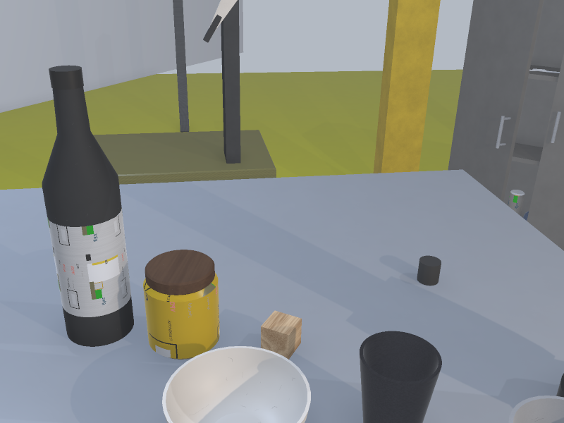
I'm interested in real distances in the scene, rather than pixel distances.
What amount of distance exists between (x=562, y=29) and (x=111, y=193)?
1982mm

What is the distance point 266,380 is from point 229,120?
1295 millimetres

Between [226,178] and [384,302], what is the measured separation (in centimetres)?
111.4

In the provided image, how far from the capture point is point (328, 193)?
1.055 m

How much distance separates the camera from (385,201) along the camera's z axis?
1.029 m

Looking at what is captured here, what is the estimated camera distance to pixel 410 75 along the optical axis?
2.115 metres

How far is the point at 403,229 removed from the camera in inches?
36.57

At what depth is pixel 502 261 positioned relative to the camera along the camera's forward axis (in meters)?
0.840

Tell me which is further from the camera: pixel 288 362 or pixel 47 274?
pixel 47 274

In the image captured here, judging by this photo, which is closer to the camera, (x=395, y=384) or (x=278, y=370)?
(x=395, y=384)

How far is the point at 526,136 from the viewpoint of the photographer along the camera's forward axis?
2.253m

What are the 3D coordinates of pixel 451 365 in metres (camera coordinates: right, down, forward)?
(0.185, 0.168, 0.631)

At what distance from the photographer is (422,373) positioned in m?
0.530

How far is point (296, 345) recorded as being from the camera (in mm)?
649

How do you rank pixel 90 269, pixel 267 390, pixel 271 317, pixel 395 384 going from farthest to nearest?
pixel 271 317 > pixel 90 269 > pixel 267 390 > pixel 395 384

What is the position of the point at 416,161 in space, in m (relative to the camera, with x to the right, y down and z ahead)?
(0.526, -0.197, 2.267)

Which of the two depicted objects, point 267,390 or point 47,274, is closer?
point 267,390

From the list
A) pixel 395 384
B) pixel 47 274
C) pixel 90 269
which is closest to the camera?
pixel 395 384

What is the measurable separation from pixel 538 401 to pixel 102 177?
0.441 metres

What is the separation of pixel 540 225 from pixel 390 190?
4.355ft

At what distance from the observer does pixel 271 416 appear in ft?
1.807

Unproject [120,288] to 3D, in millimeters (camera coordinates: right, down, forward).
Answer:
(-179, 85, 640)

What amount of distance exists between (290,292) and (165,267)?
0.658 feet
